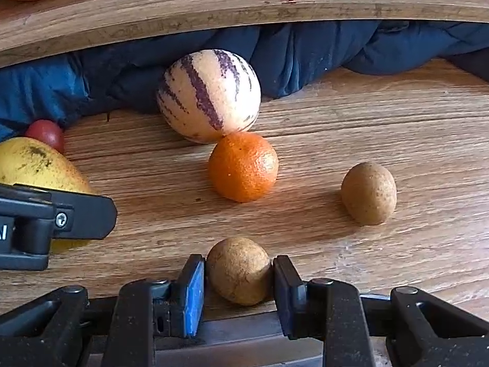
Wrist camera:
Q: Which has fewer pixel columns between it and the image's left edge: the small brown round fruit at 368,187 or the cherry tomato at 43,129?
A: the cherry tomato
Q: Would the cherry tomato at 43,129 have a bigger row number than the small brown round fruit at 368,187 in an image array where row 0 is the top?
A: no
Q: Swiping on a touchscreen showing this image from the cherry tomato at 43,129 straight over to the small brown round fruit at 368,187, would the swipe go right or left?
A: right
